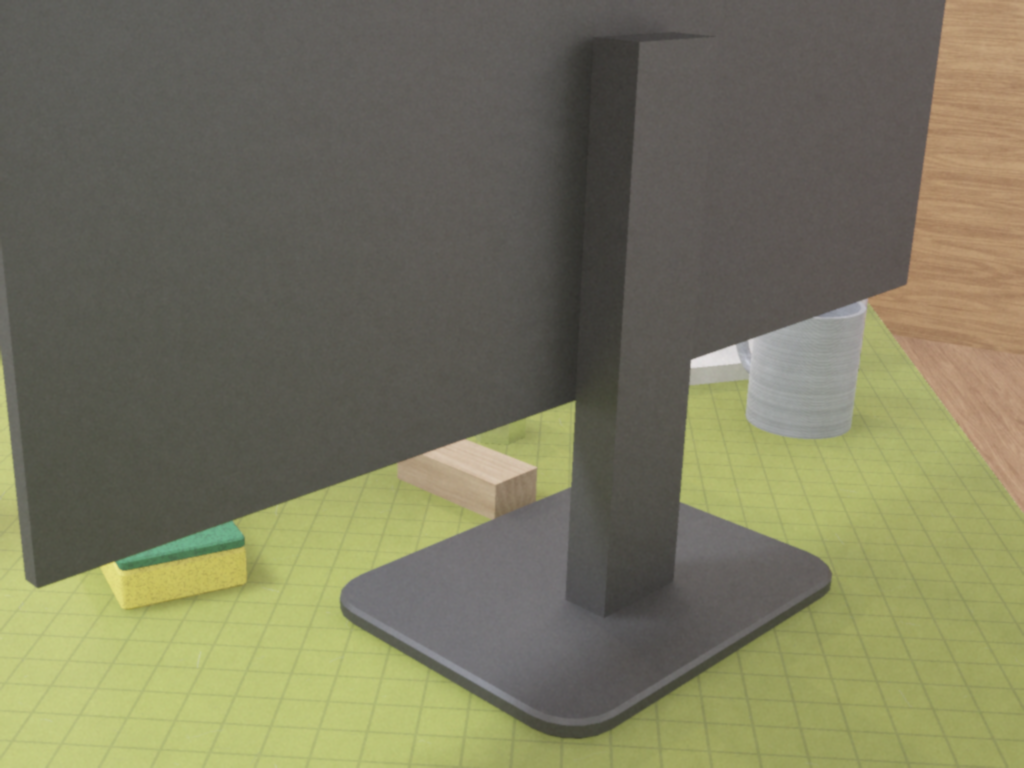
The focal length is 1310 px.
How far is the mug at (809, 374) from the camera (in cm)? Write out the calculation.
True size: about 7.3 cm
Edges: (749, 383), (857, 367)
Size in the image = sqrt((857 - 749)^2 + (383 - 367)^2) = 109 px
Depth = focal length * true size / size in the image = 1310 * 7.3 / 109 = 87.7 cm
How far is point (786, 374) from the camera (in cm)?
87.5
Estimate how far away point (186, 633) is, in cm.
62.4
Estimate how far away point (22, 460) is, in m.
0.41
